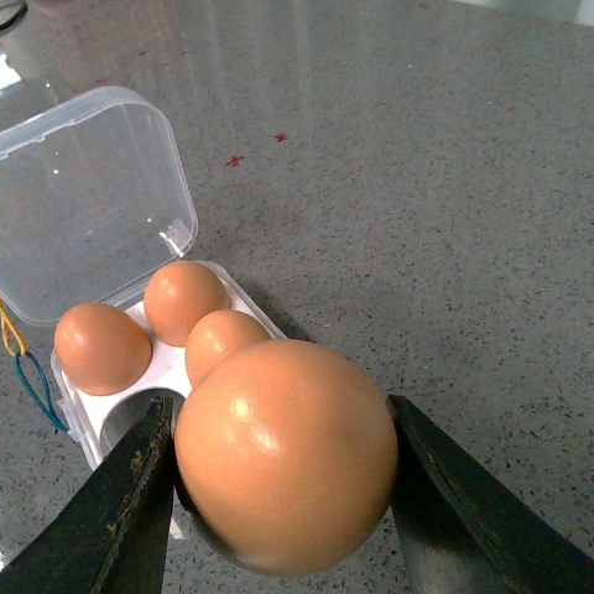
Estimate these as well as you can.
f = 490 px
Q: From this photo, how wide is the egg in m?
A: 0.04m
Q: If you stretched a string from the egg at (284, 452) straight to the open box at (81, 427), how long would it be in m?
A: 0.16m
